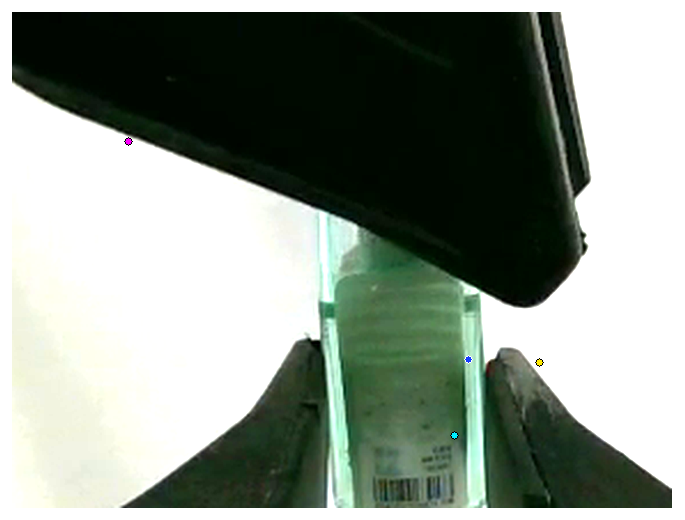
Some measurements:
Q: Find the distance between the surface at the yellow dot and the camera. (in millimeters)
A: 327
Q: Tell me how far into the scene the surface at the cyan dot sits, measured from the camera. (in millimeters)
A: 134
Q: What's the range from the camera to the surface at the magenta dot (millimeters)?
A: 355
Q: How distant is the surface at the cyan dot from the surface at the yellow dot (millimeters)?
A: 201
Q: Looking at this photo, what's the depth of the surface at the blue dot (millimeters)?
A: 134
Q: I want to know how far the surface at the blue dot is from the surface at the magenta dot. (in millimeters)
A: 250
